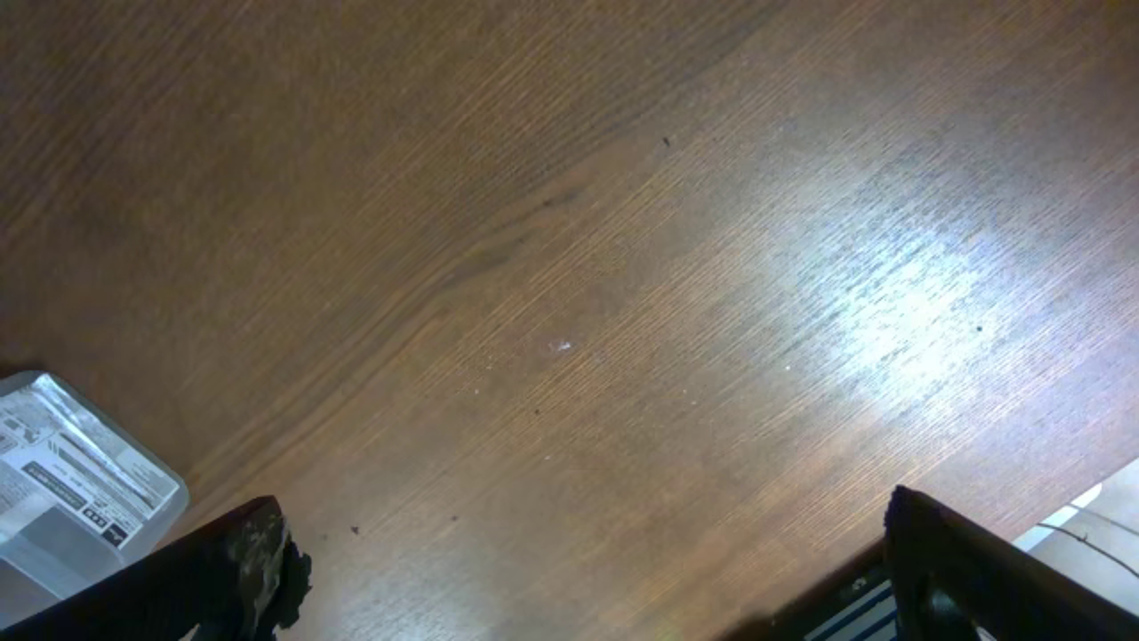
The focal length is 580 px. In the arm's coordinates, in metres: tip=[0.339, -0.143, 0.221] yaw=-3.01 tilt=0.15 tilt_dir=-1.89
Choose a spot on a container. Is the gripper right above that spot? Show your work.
Container: pixel (93, 497)
Going straight down, the gripper lands at: (539, 261)
Gap right in the picture ≈ -0.220 m
Gap up in the picture ≈ -0.104 m
Picture right, in the arm's axes = (cos(yaw), sin(yaw)) = (cos(-3.01), sin(-3.01)) = (-0.991, -0.131)
Picture up, in the arm's axes = (-sin(yaw), cos(yaw)) = (0.131, -0.991)
Move = gap right · picture right + gap up · picture up = -0.220 · (-0.991, -0.131) + (-0.104) · (0.131, -0.991) = (0.204, 0.132) m
Goal = tip + move = (0.339, -0.143) + (0.204, 0.132) = (0.543, -0.011) m
Length of the move = √(0.204² + 0.132²) = 0.243 m
Lined up (within 0.02 m)? 0.243 ≥ 0.02, so no
